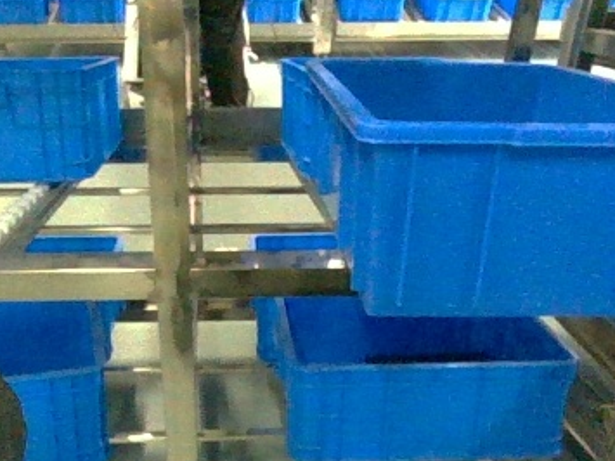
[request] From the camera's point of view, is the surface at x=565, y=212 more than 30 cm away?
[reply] Yes
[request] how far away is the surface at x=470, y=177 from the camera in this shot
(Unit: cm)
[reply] That's 56.5 cm.
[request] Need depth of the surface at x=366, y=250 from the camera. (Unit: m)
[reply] Its depth is about 0.607 m.
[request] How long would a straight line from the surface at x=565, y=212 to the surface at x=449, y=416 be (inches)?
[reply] It comes to 21.6 in.
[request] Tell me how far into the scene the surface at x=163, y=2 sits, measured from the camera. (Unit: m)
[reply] Its depth is about 0.615 m.
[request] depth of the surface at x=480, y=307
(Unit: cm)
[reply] The surface at x=480, y=307 sits about 61.4 cm away.
